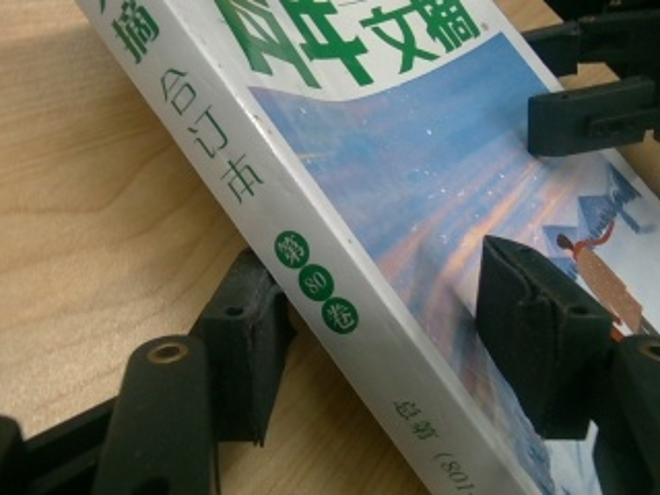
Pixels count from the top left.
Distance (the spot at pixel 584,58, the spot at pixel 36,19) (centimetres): 22.2
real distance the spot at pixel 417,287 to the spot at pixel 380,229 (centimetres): 1.5
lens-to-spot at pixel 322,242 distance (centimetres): 7.7
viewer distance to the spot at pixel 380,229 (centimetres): 10.0
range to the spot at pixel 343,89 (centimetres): 12.8
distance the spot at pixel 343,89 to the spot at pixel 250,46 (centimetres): 3.3
